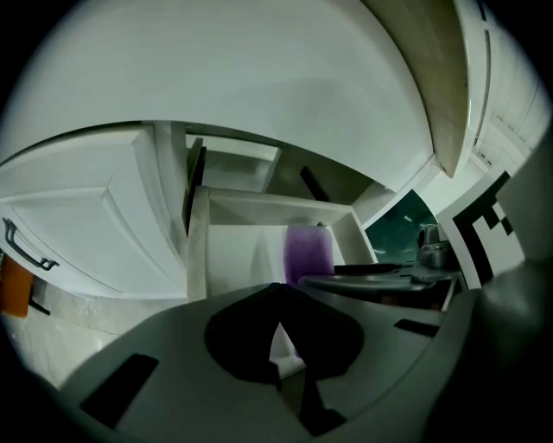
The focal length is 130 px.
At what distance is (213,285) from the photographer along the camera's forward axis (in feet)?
0.413

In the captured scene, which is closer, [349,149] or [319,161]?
[349,149]

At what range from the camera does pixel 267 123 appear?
5.4 centimetres

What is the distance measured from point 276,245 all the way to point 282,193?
1.069 ft

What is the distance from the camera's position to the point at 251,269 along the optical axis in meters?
0.153

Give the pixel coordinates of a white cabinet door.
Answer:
(77, 226)

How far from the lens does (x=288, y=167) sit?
44.6cm

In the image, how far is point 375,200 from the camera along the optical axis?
0.201m

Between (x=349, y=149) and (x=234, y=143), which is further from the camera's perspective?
(x=234, y=143)

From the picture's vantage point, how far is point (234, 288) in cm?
13.4

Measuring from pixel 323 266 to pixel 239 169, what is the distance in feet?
1.774

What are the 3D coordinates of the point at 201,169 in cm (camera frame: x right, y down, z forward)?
(-13.9, -9.2, 20.8)

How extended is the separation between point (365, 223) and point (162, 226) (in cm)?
29.4

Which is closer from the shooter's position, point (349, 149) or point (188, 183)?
point (349, 149)

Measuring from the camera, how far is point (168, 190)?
78 millimetres

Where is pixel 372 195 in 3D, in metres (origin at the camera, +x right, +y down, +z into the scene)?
(0.171, -0.045, 0.205)

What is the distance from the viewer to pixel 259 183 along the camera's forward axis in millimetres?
635
